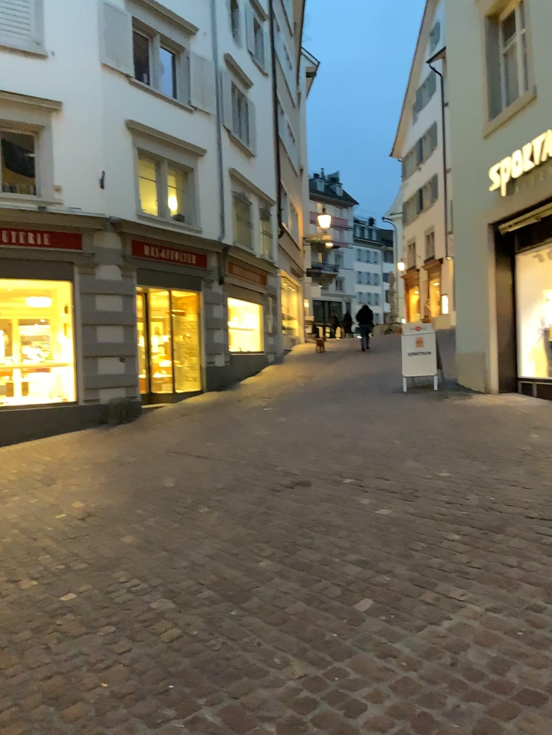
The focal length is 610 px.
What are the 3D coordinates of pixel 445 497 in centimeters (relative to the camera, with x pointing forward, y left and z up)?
(407, -114, -92)

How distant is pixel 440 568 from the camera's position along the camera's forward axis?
9.78 feet

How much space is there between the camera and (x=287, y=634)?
8.39 ft

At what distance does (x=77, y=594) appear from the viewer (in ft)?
10.8

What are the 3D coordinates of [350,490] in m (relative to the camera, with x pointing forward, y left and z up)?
(4.47, -0.56, -0.96)

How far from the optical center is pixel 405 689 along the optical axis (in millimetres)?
2076

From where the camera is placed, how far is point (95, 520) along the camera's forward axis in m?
4.71

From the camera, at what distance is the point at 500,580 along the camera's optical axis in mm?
2781

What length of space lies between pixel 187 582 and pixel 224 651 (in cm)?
80

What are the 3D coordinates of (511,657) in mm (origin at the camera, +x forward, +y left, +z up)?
(2180, -846, -1066)

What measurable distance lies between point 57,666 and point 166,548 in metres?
1.28

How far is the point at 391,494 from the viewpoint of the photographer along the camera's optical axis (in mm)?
4273

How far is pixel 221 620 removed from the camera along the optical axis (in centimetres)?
277

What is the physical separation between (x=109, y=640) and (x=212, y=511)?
178 centimetres

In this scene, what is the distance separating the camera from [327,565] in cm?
321
